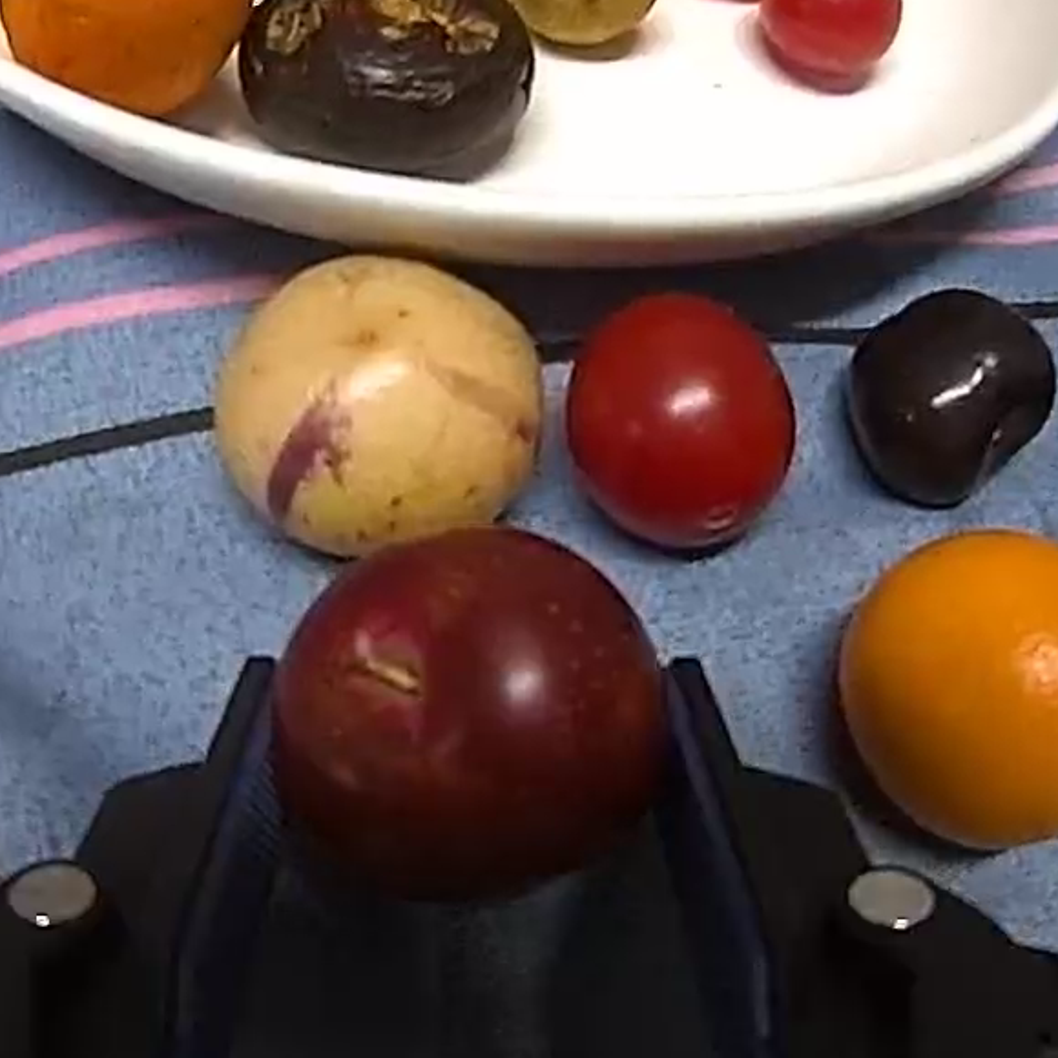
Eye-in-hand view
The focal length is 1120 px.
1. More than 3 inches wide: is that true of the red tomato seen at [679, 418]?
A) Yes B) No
B)
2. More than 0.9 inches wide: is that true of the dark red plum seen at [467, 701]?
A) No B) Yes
B)
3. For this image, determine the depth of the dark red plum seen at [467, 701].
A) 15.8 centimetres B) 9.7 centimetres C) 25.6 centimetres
B)
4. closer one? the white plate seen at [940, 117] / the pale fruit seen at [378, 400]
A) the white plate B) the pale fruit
B)
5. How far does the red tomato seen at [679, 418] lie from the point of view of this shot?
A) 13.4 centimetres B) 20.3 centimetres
A)
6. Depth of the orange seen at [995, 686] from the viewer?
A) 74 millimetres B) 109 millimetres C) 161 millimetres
B)
